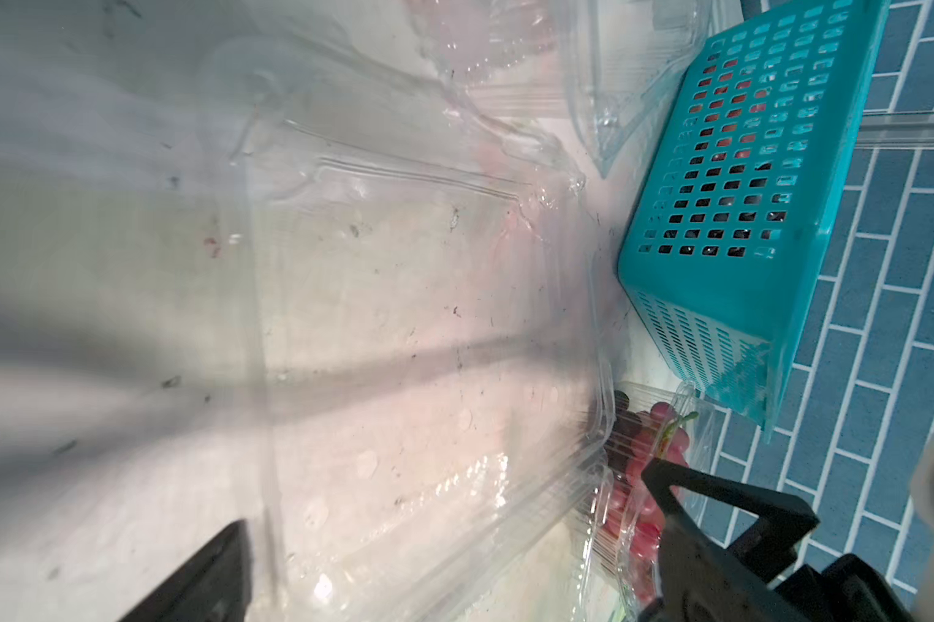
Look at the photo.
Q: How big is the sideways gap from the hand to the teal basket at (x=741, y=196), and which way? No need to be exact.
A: Right by 17 cm
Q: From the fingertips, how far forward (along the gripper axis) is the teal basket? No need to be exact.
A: 18 cm
